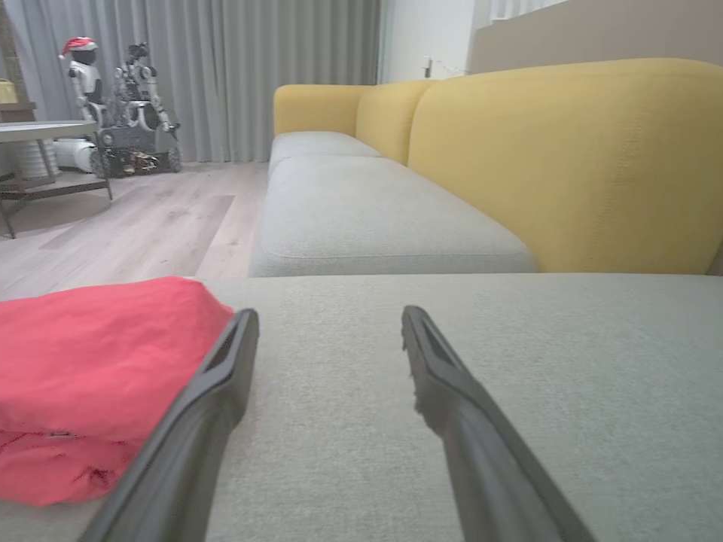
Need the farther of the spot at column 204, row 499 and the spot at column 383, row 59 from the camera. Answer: The spot at column 383, row 59.
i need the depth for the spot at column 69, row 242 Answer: 1505 millimeters.
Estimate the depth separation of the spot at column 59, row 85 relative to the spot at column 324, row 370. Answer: 2707 millimeters.
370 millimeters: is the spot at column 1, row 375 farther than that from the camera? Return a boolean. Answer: False
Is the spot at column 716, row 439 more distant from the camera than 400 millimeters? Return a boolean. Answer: False
